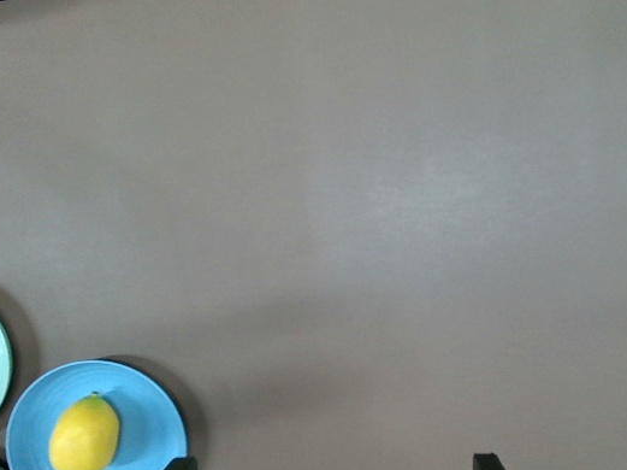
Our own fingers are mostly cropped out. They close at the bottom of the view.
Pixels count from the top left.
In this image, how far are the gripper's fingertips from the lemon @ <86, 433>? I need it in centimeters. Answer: 43.5 centimeters, roughly.
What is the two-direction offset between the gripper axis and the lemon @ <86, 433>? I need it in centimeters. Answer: Go 28.1 centimeters left and 12.4 centimeters down.
